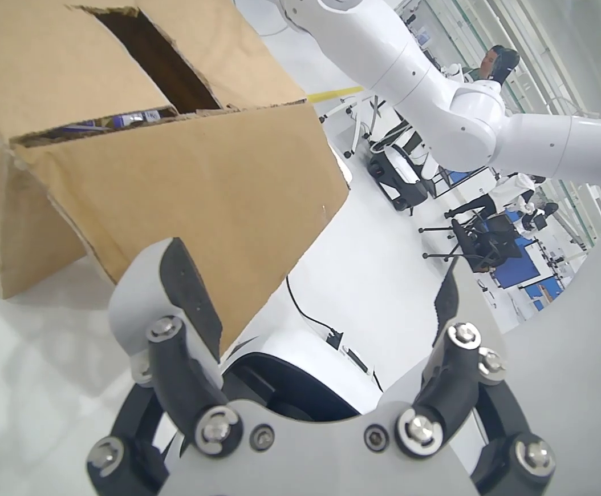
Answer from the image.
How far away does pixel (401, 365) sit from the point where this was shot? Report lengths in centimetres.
164.2 cm
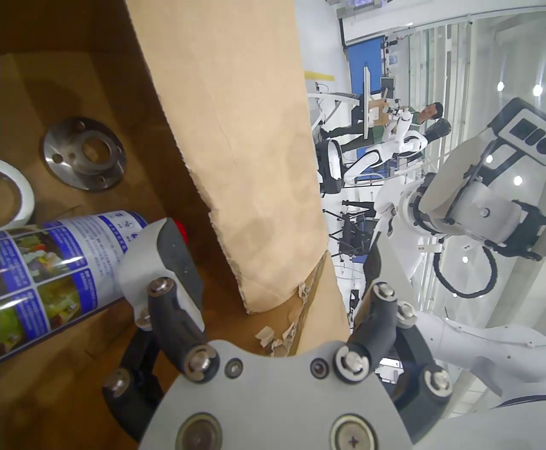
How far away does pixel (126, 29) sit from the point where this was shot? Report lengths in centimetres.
14.7 cm
